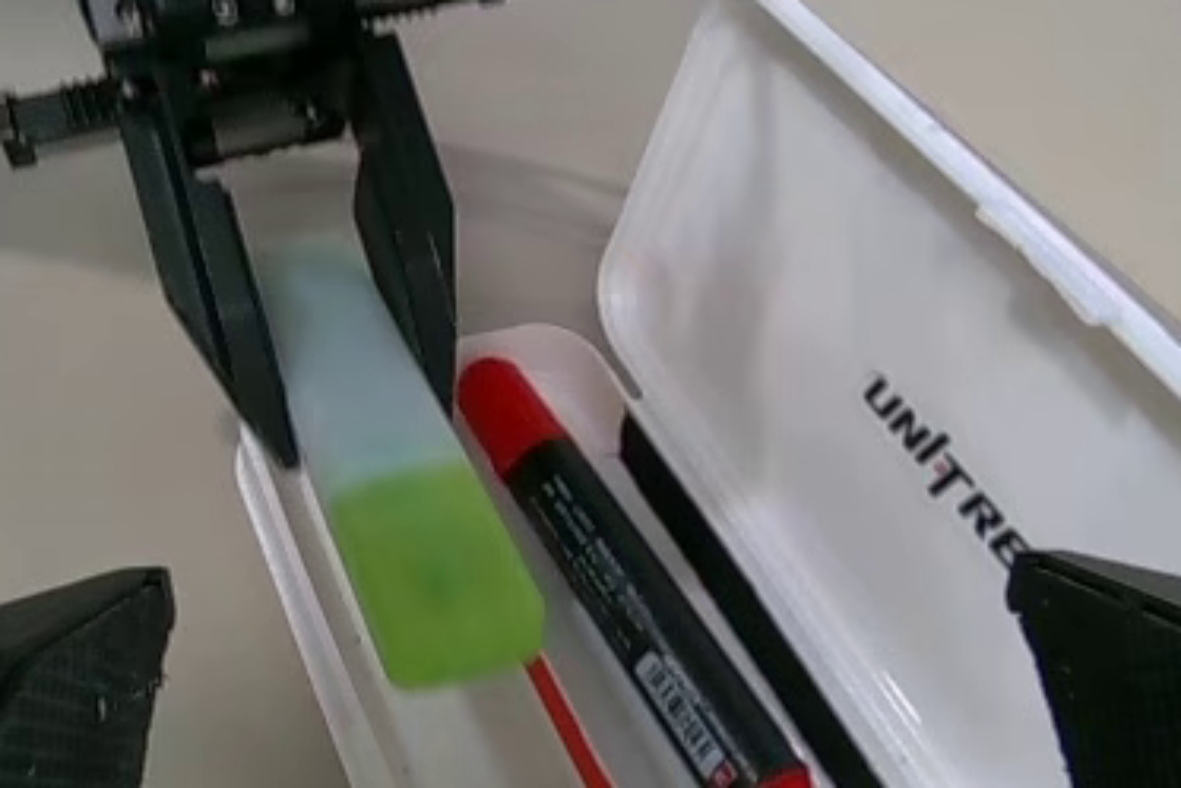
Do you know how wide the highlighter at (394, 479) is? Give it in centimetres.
2.6 cm wide.
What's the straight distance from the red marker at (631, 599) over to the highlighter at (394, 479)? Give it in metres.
About 0.062 m.
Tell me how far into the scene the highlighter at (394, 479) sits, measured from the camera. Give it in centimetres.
Maybe 20.7 cm.
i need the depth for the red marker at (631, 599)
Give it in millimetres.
I'd estimate 245 mm.
